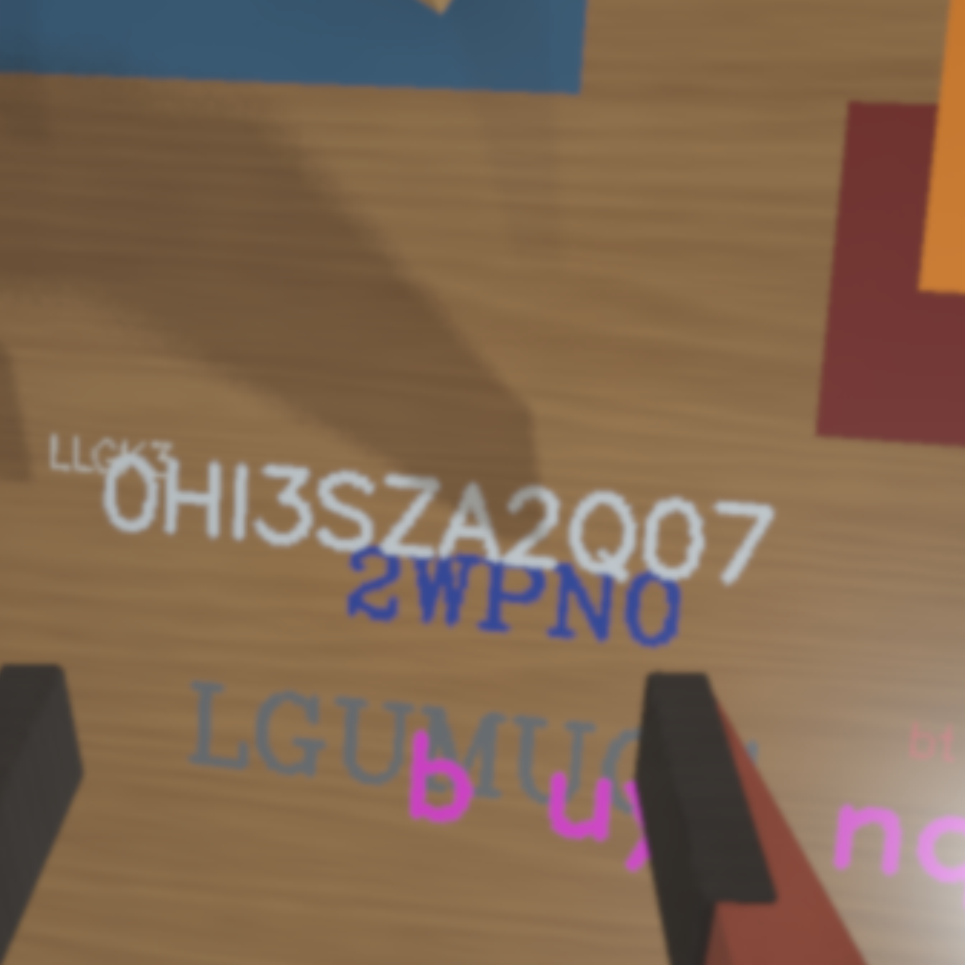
How far off is the spot at <262, 64> from the fingertips in each gripper direction?
A. left 16 millimeters; down 59 millimeters; forward 66 millimeters
B. left 16 millimeters; up 59 millimeters; forward 66 millimeters
B. left 16 millimeters; up 59 millimeters; forward 66 millimeters
what's the side-to-side gap from the fingers to the spot at <894, 845>
A. right 71 millimeters
B. left 71 millimeters
A. right 71 millimeters
In the gripper's camera frame: up or down to point at the spot at <894, 845>?
A. up
B. down
B. down
